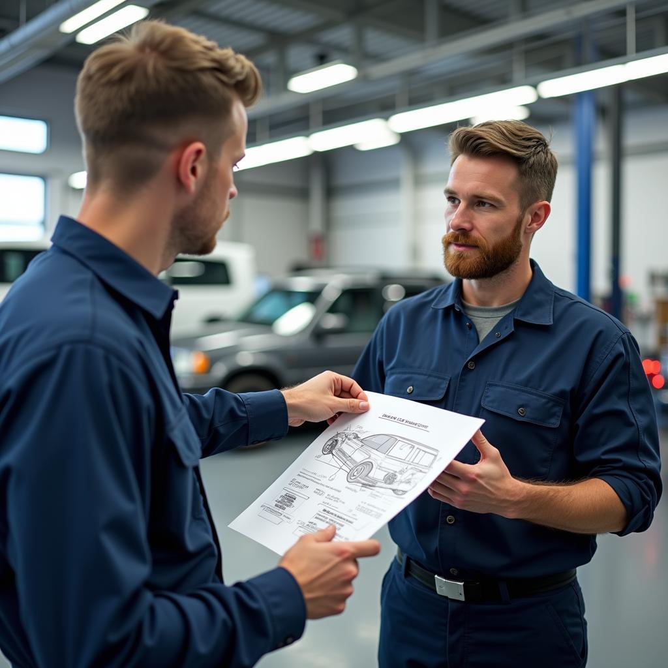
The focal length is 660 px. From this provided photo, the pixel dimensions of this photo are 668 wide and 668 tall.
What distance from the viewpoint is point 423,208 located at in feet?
51.2

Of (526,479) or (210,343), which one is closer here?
(526,479)

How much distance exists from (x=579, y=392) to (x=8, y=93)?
12946 mm

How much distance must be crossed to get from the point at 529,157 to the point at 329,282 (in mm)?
4955

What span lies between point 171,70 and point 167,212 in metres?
0.21

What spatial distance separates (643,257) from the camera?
12.5 metres

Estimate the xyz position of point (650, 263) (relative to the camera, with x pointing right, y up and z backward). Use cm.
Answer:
(594, 132, -1246)

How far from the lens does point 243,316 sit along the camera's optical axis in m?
6.94

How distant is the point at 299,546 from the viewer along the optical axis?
1.09 meters

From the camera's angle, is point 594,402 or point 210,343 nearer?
point 594,402

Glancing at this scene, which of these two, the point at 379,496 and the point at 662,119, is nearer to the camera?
the point at 379,496

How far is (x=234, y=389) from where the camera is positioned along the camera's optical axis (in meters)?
5.98

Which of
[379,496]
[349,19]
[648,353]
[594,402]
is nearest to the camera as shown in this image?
[379,496]

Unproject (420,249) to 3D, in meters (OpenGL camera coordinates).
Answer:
(2.05, 2.00, -15.72)

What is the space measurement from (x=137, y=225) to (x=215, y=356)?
16.3ft

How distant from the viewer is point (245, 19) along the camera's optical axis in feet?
33.3

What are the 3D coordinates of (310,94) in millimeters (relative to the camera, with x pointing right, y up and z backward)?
(-310, 3110, -8641)

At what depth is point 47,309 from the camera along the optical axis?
906 millimetres

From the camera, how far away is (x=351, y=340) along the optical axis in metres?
6.61

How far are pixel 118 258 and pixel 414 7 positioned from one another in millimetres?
9766

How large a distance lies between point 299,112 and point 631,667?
14343 millimetres

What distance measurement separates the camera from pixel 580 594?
1701 mm

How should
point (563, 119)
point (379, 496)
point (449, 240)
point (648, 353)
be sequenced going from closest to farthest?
point (379, 496) → point (449, 240) → point (648, 353) → point (563, 119)
